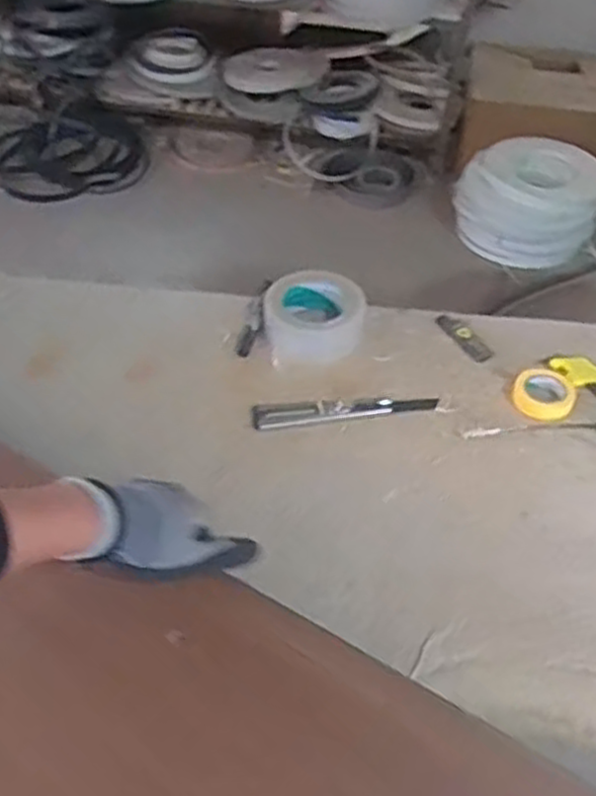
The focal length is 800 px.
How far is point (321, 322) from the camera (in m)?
0.904
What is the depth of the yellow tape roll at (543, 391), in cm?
86.4
